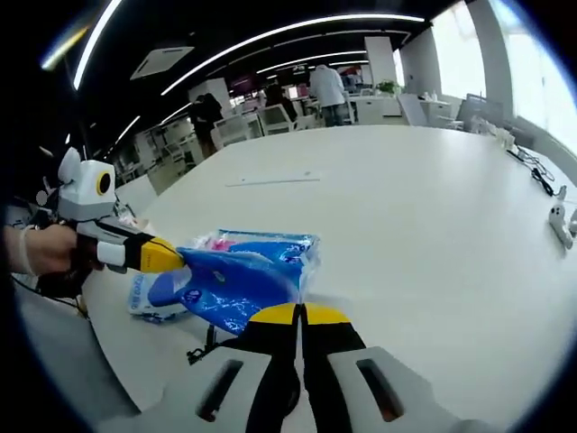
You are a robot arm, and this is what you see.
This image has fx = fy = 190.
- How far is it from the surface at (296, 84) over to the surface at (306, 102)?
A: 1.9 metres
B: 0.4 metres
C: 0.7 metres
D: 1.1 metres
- B
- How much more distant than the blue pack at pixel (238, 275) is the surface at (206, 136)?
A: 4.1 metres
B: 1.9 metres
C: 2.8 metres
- C
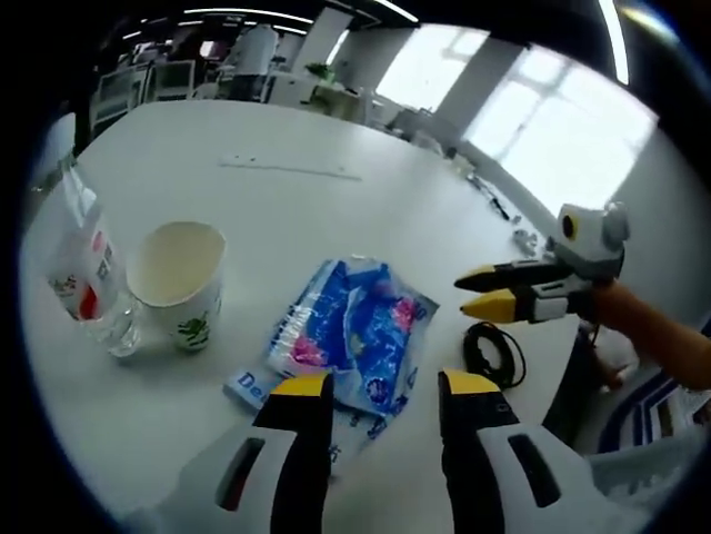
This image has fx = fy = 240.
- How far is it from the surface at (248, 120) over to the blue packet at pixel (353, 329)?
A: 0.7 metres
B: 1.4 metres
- A
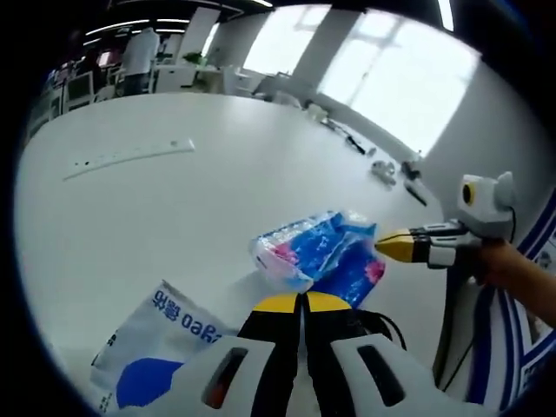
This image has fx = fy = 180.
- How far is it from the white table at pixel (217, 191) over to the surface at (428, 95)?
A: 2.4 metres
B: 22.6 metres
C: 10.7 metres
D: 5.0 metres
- A
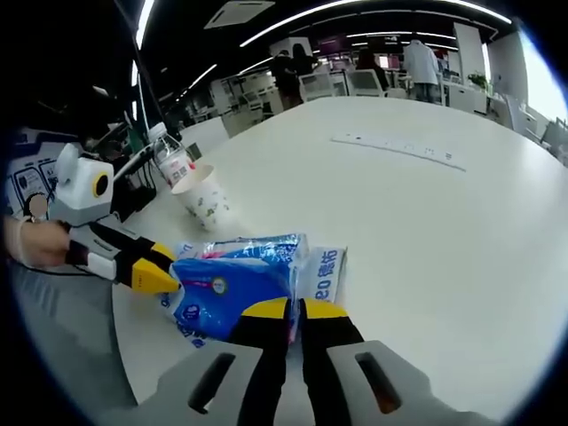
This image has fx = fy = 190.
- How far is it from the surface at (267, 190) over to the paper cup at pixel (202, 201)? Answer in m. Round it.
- 0.1 metres.
